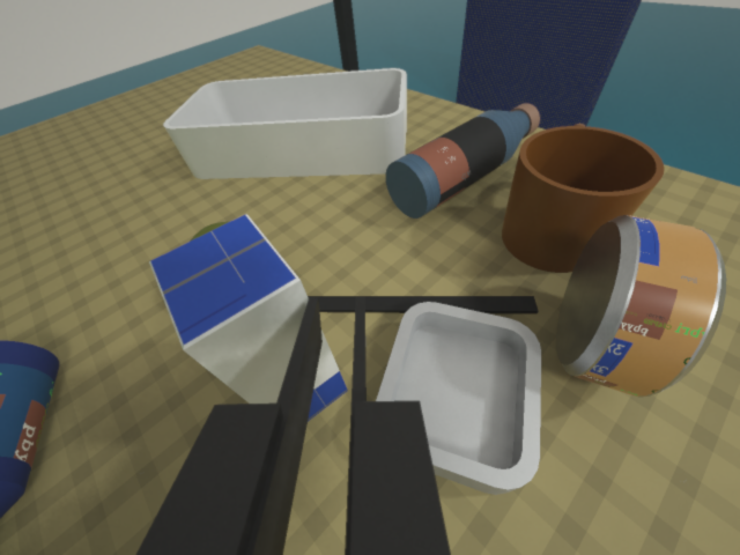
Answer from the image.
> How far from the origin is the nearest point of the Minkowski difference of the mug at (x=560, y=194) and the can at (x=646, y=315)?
8 mm
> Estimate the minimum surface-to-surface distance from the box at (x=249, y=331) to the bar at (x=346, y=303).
20 mm
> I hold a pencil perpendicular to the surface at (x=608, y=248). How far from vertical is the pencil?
90 degrees
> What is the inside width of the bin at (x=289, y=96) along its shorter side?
109 mm
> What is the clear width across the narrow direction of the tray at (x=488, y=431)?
62 mm
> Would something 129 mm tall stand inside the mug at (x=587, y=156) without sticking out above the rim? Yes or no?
No
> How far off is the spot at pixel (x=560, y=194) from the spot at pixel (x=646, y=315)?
86 mm
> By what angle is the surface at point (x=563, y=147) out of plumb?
2 degrees
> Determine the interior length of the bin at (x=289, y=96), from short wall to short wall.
234 mm
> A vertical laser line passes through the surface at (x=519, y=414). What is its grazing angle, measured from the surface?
3 degrees
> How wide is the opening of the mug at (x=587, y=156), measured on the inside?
71 mm
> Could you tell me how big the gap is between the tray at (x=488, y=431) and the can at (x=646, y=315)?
11 mm
